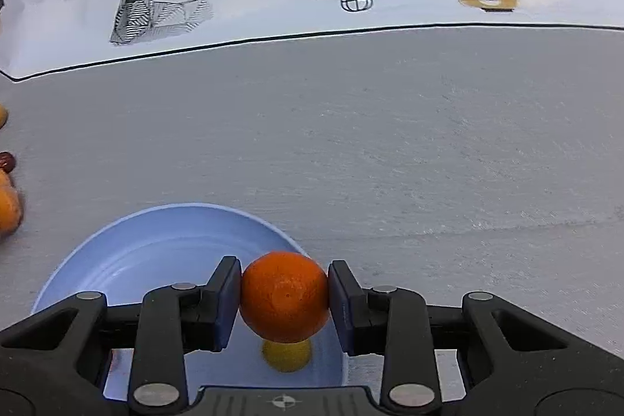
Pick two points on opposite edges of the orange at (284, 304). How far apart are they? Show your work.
Real size ≈ 3.1 cm
Endpoints: (284, 251), (284, 343)
Size in the image = 343 - 251 = 92 px
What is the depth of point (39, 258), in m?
0.294
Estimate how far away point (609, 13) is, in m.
0.347
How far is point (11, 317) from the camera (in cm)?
26.4
